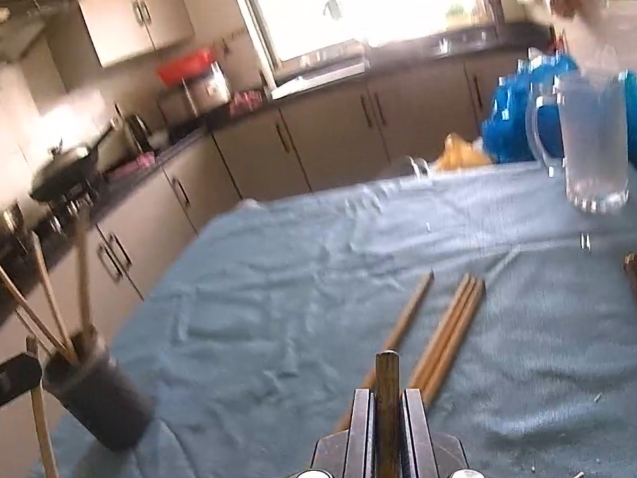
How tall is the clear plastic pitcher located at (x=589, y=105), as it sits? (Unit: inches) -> 5.8 in
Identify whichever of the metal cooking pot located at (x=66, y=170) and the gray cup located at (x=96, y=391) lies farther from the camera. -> The metal cooking pot
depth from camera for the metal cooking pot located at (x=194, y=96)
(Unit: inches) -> 57.2 in
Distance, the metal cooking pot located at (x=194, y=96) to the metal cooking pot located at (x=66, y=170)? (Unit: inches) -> 25.6 in
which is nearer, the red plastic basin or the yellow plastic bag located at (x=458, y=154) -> The yellow plastic bag
